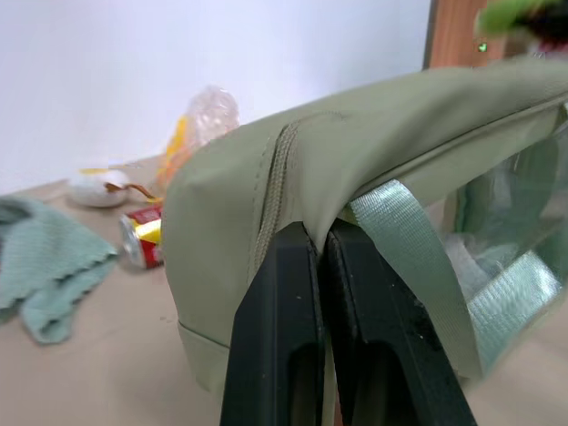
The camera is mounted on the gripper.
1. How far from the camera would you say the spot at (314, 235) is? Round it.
9 cm
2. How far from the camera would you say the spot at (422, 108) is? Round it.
12 cm
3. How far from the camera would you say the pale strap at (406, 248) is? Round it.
11 cm
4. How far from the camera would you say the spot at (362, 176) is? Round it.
10 cm
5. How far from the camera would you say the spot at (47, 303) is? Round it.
29 cm
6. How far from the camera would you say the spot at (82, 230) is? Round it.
34 cm
